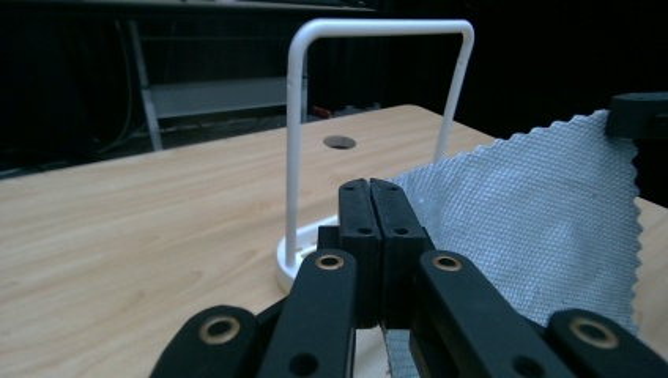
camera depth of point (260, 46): 1958 mm
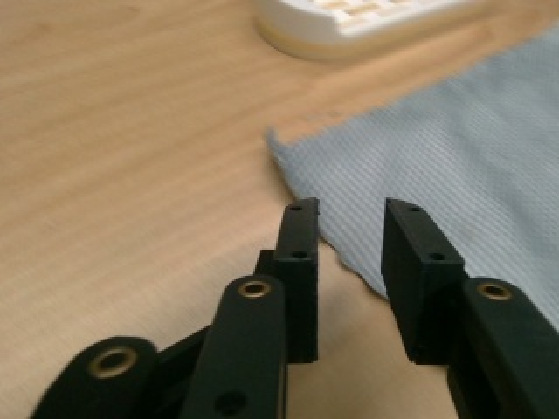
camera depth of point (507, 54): 206 mm
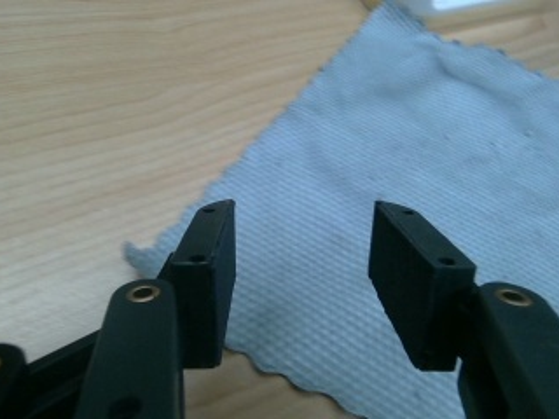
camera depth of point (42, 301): 121 mm
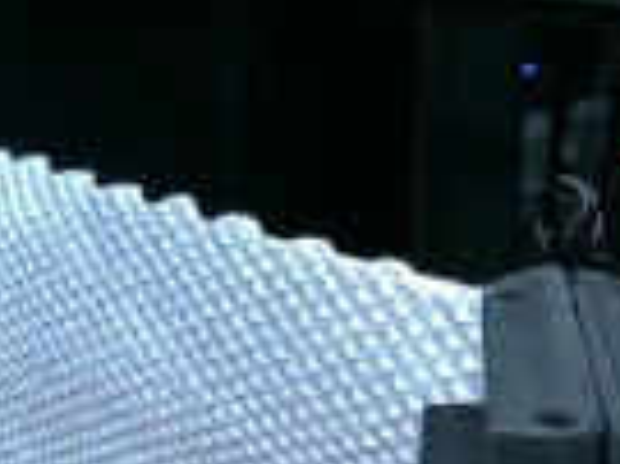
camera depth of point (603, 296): 112 mm
